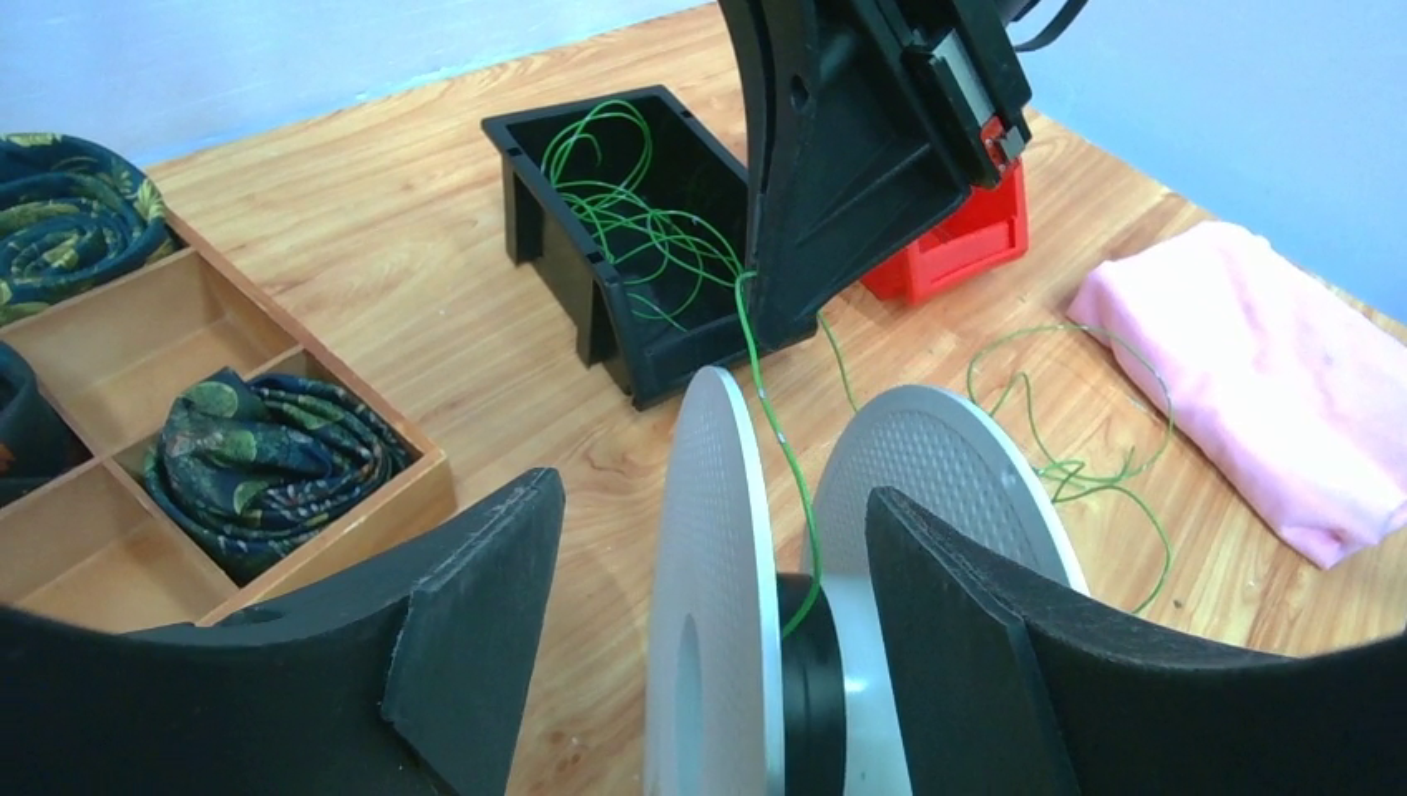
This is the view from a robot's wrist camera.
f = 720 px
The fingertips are 7.4 inches off the table.
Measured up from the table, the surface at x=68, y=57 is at 2.6 inches.
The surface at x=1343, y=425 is 1.2 inches above the table.
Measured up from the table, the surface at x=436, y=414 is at 0.0 inches.
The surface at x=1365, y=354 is 1.5 inches above the table.
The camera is 12.4 inches above the table.
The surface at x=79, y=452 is 1.6 inches above the table.
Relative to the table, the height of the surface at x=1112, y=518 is 0.0 inches.
